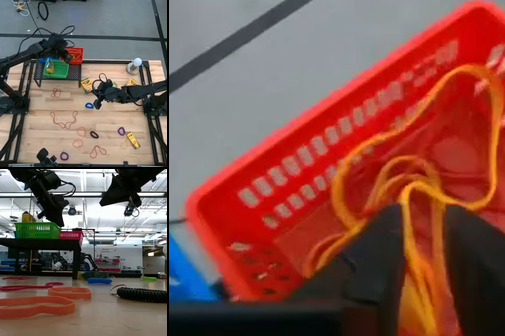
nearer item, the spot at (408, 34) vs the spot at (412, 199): spot at (412, 199)
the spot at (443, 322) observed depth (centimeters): 17.0
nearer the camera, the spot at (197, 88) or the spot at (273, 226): spot at (273, 226)
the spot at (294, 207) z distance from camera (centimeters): 19.0
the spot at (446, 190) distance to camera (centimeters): 19.6
